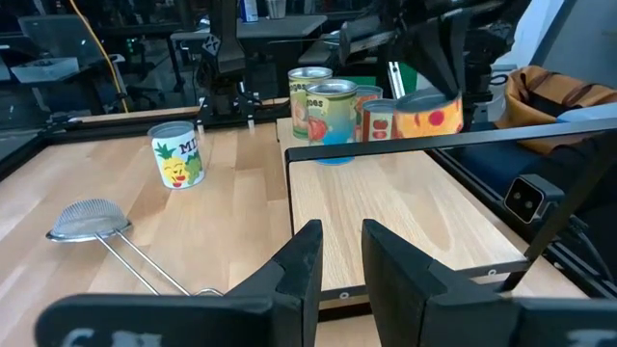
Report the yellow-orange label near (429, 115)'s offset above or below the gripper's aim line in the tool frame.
From the hand camera's perspective, the yellow-orange label near (429, 115) is offset from the gripper centerline by 1.1 centimeters up.

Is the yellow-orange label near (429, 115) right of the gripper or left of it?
In this image, the yellow-orange label near (429, 115) sits on the gripper's right.

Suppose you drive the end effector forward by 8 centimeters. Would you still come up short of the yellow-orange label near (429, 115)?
Yes

